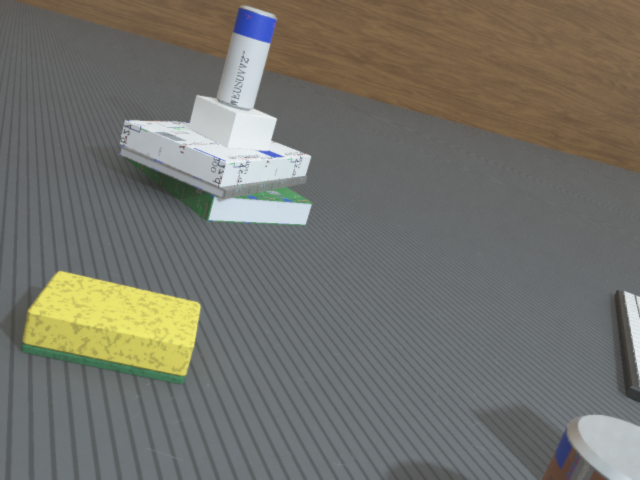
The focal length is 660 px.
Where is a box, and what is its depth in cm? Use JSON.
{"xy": [211, 154], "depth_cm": 82.0}
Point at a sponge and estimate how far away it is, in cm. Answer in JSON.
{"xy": [112, 327], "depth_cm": 44.6}
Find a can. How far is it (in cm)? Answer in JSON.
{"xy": [246, 58], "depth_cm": 88.3}
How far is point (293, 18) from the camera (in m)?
3.500
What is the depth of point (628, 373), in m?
0.721
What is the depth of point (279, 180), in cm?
94.7
